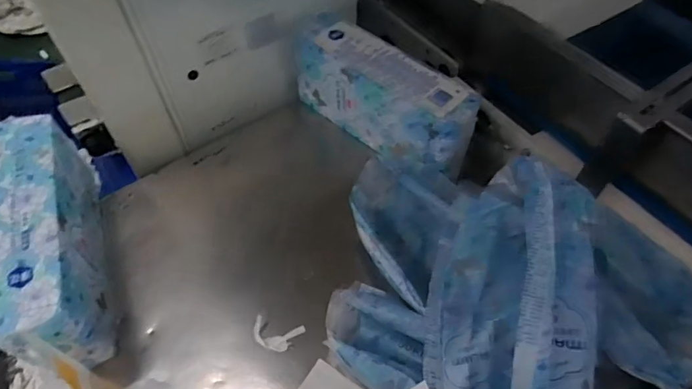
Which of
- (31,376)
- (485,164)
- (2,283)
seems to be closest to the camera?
(2,283)

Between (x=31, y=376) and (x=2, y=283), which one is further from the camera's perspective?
(x=31, y=376)

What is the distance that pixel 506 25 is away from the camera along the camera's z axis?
29.90 inches

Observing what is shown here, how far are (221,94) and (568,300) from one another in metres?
0.647

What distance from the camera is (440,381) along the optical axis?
55.4cm

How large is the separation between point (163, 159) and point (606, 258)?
754 millimetres

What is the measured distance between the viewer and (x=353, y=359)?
1.976 ft

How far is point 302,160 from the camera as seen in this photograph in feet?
3.228

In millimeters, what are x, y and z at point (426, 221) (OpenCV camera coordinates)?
(125, 43, 748)

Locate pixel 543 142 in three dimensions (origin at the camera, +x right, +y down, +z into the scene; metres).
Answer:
(0.307, -0.081, 0.745)

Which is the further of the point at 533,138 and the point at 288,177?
the point at 288,177

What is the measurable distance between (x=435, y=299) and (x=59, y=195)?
520 mm

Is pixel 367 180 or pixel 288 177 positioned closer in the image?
pixel 367 180

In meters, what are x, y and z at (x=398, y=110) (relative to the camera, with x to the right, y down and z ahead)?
(0.080, -0.128, 0.731)

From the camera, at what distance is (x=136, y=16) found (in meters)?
0.686

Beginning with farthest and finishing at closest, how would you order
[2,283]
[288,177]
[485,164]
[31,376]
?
[288,177]
[485,164]
[31,376]
[2,283]

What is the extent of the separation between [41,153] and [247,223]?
43.7cm

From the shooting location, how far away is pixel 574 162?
697mm

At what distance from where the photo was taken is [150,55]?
736 mm

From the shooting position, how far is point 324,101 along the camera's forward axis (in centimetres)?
87.8

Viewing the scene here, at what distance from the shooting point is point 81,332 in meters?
0.586

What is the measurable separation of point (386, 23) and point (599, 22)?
0.400 metres

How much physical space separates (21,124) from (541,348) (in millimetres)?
758
